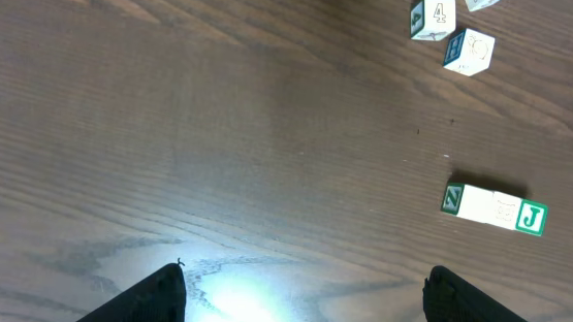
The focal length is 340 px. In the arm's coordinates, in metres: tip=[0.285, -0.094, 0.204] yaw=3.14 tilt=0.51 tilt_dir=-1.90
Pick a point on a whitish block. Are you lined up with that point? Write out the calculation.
Whitish block: at (433, 12)
Spot straight below the gripper: (263, 206)
Gap right in the picture ~ 0.147 m
Gap up in the picture ~ 0.175 m
Picture right, in the arm's axes = (cos(yaw), sin(yaw)) = (cos(3.14), sin(3.14)) = (-1.000, 0.002)
Picture up, in the arm's axes = (-sin(yaw), cos(yaw)) = (-0.002, -1.000)
Move = gap right * picture right + gap up * picture up = 0.147 * (-1.000, 0.002) + 0.175 * (-0.002, -1.000) = (-0.147, -0.175) m
New position = tip + move = (0.285, -0.094) + (-0.147, -0.175) = (0.138, -0.269) m
Distance to move = sqrt((-0.147)**2 + (-0.175)**2) = 0.229 m
Lined up (within 0.02 m)? 0.229 >= 0.02, so no
